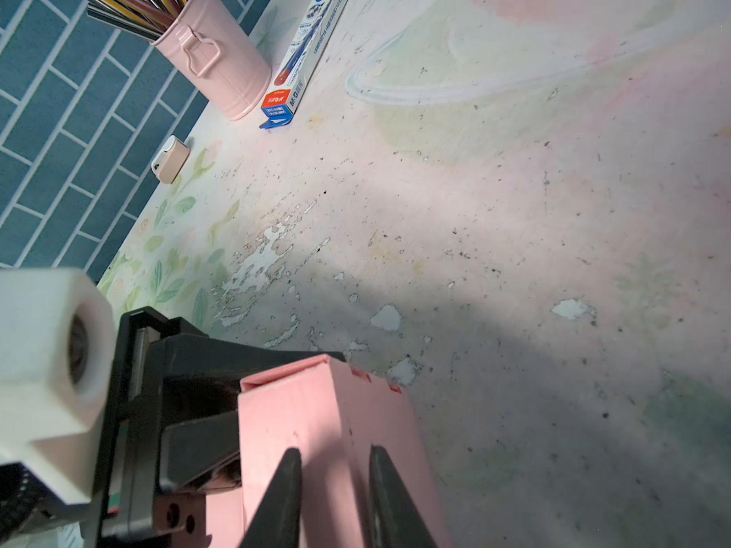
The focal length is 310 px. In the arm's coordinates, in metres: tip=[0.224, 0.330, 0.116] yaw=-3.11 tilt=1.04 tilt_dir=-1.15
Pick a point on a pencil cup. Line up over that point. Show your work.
Pencil cup: at (206, 46)
Where the gripper would land: (336, 463)
Offset right in the image ~ -0.171 m
Offset up in the image ~ 0.398 m
Image right, in the arm's axes = (cos(yaw), sin(yaw)) = (cos(-3.11), sin(-3.11)) = (-1.000, -0.032)
Image up, in the arm's axes = (-sin(yaw), cos(yaw)) = (0.032, -1.000)
Move = offset right * image right + offset up * image up = -0.171 * (-1.000, -0.032) + 0.398 * (0.032, -1.000) = (0.184, -0.393) m
Goal = tip + move = (0.224, 0.330) + (0.184, -0.393) = (0.408, -0.063) m
Distance to move = sqrt(0.184**2 + (-0.393)**2) = 0.434 m
Lined up already (within 0.02 m)? 0.434 >= 0.02, so no
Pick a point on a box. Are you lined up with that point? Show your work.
Box: at (285, 90)
Where the gripper would land: (336, 463)
Offset right in the image ~ -0.105 m
Offset up in the image ~ 0.354 m
Image right, in the arm's axes = (cos(yaw), sin(yaw)) = (cos(-3.11), sin(-3.11)) = (-1.000, -0.032)
Image up, in the arm's axes = (-sin(yaw), cos(yaw)) = (0.032, -1.000)
Move = offset right * image right + offset up * image up = -0.105 * (-1.000, -0.032) + 0.354 * (0.032, -1.000) = (0.116, -0.351) m
Goal = tip + move = (0.224, 0.330) + (0.116, -0.351) = (0.340, -0.021) m
Distance to move = sqrt(0.116**2 + (-0.351)**2) = 0.370 m
Lined up (within 0.02 m)? 0.370 >= 0.02, so no
